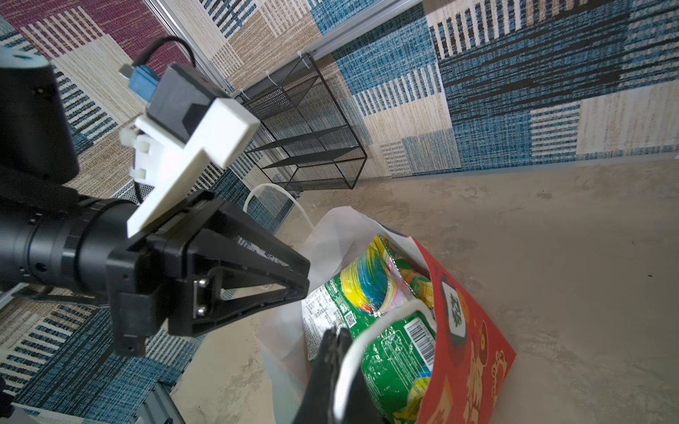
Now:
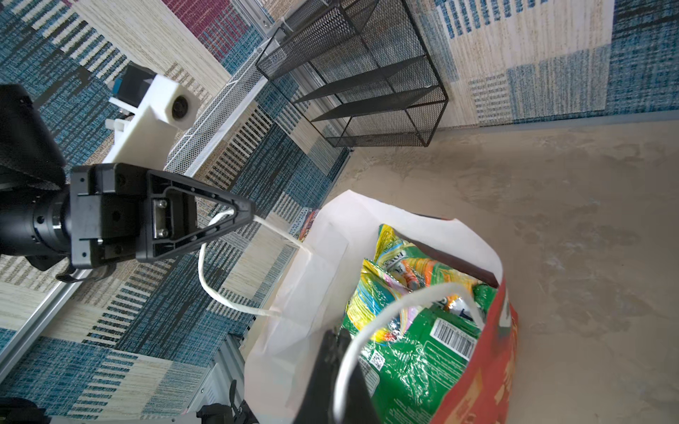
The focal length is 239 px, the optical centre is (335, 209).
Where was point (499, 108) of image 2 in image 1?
[402, 165]
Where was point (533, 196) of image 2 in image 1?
[422, 223]
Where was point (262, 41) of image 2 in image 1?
hidden
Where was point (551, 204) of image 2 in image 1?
[432, 227]
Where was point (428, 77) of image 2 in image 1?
[351, 140]
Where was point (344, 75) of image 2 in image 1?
[290, 135]
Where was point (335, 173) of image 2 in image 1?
[282, 215]
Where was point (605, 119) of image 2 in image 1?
[461, 173]
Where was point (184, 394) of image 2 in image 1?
out of view
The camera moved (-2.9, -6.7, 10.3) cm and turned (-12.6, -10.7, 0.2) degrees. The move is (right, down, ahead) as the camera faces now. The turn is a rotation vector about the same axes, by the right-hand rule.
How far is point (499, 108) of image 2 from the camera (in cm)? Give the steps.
Match in image 1: (402, 165)
Lens distortion: small
Corrected for the turn = (402, 165) rotated by (12.6, 10.7, -0.2) degrees = (460, 101)
Disparity in x = 460 - 499 = -39 px
Pixels from centre = 460 - 335 = 125 px
Depth = (focal length · move right - pixels from centre · move ahead) / disparity = (239 · (-2.9) - 125 · 10.3) / (-39) = (-693.1 - 1287.5) / (-39) = -1980.6 / (-39) = 50.8 cm
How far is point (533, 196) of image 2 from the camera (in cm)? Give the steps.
Match in image 1: (422, 223)
Lens distortion: small
Corrected for the turn = (422, 223) rotated by (12.6, 10.7, -0.2) degrees = (479, 168)
Disparity in x = 479 - 533 = -54 px
Pixels from centre = 479 - 335 = 144 px
Depth = (focal length · move right - pixels from centre · move ahead) / disparity = (239 · (-2.9) - 144 · 10.3) / (-54) = (-693.1 - 1483.2) / (-54) = -2176.3 / (-54) = 40.3 cm
